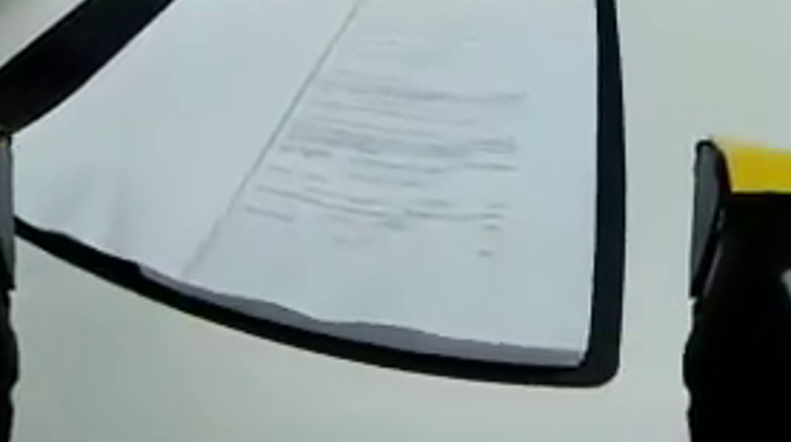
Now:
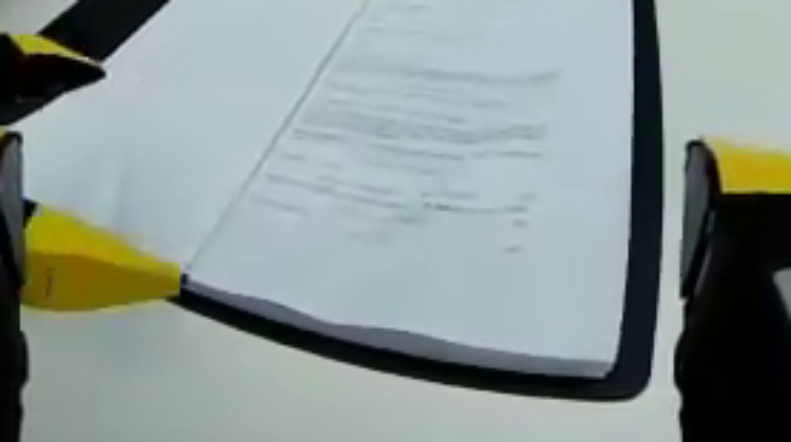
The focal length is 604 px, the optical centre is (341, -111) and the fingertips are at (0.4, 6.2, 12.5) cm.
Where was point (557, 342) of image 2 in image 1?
[531, 334]
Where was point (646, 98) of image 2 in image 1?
[610, 117]
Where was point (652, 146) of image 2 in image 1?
[615, 161]
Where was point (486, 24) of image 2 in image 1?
[459, 47]
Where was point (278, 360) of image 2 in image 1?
[269, 355]
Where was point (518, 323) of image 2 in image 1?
[494, 318]
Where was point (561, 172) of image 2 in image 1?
[531, 183]
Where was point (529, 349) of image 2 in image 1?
[506, 340]
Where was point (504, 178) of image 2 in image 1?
[478, 188]
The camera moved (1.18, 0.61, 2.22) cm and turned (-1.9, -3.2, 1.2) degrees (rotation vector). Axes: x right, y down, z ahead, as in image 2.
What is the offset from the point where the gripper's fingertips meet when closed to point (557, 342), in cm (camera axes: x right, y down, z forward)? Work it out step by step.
In image 1: (531, 334)
Lens distortion: large, but it has little effect on this depth
Without the rotation = (531, 334) rotated by (1.9, 3.2, -1.2) degrees = (573, 308)
Parallax in y = 308 - 342 = -34 px
Pixels from centre = 308 - (-111) = 419 px
Depth = (focal length · move down - pixels from centre · move ahead) / parallax = (604 · 0.61 - 419 · 2.22) / (-34) = (368.44 - 930.18) / (-34) = -561.74 / (-34) = 16.5 cm
Right of the camera ≈ 8.0 cm
Down from the camera ≈ 16.7 cm
Offset = (right, down, depth) - fingertips = (8.0, 16.7, 16.5) - (0.4, 6.2, 12.5) = (7.6, 10.5, 4.0) cm
Between the fingers? no
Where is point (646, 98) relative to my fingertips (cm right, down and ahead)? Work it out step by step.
In image 1: (610, 117)
Lens distortion: too large to triangulate
Depth ≈ 27.8 cm
Right of the camera ≈ 16.3 cm
Down from the camera ≈ 11.1 cm
Offset = (right, down, depth) - fingertips = (16.3, 11.1, 27.8) - (0.4, 6.2, 12.5) = (15.9, 4.9, 15.3) cm
Between the fingers? no
